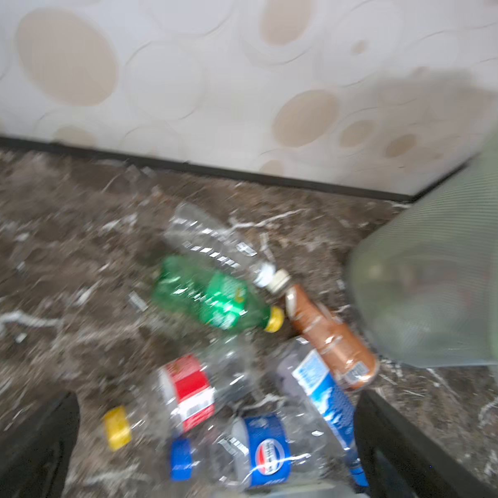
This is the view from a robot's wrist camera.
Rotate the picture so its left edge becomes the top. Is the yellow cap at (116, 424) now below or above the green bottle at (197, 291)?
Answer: Above.
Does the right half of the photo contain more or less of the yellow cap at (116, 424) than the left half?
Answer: Less.
